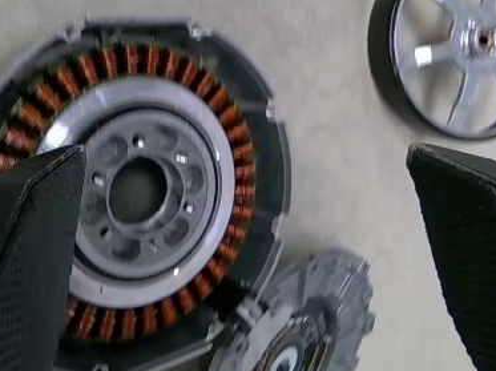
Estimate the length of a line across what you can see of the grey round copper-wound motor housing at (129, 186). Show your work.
Real span ≈ 8.9 cm
Endpoints: (29, 48), (226, 319)
Span in the image = √((226 - 29)² + (319 - 48)²) = 335 px
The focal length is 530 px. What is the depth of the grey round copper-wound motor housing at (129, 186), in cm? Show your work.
Distance from the camera = focal length · real span / span in the image = 530 · 8.9 / 335 = 14.1 cm
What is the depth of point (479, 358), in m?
0.079
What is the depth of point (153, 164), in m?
0.141
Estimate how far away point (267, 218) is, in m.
0.156
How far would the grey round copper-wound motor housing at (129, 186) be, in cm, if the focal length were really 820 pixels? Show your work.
Distance from the camera = focal length · real span / span in the image = 820 · 8.9 / 335 = 21.8 cm
